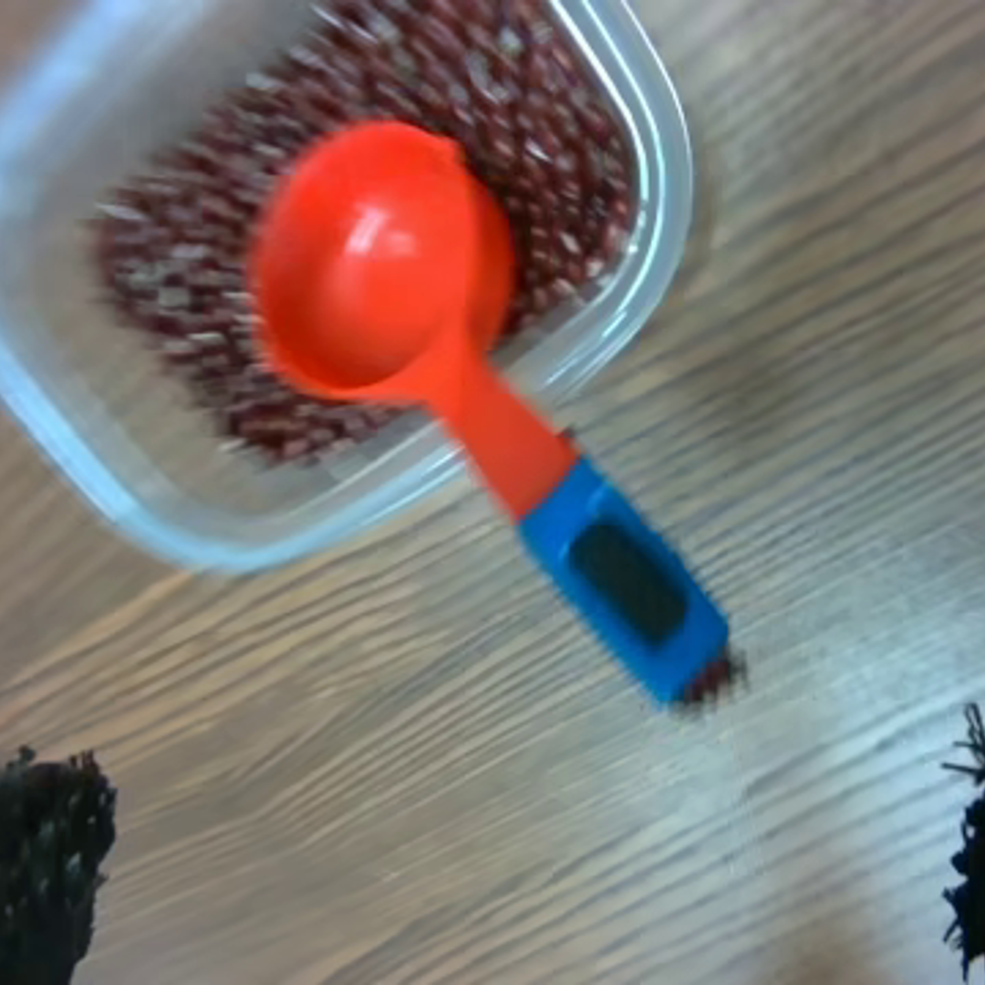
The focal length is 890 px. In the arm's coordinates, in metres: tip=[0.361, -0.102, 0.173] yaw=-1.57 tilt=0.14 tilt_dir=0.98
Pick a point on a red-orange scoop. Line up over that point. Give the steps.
Red-orange scoop: at (378, 261)
Spot straight below the gripper: (600, 514)
Error right in the picture ≈ -0.059 m
Error up in the picture ≈ 0.043 m
Picture right, in the arm's axes = (cos(yaw), sin(yaw)) = (cos(-1.57), sin(-1.57)) = (0.001, -1.000)
Picture up, in the arm's axes = (-sin(yaw), cos(yaw)) = (1.000, 0.001)
Move = error right × picture right + error up × picture up = -0.059 × (0.001, -1.000) + 0.043 × (1.000, 0.001) = (0.043, 0.059) m
Target = tip + move = (0.361, -0.102) + (0.043, 0.059) = (0.404, -0.043) m
Length of the move = √(0.043² + 0.059²) = 0.073 m
Lined up before the move (within 0.02 m)? 0.073 ≥ 0.02, so no
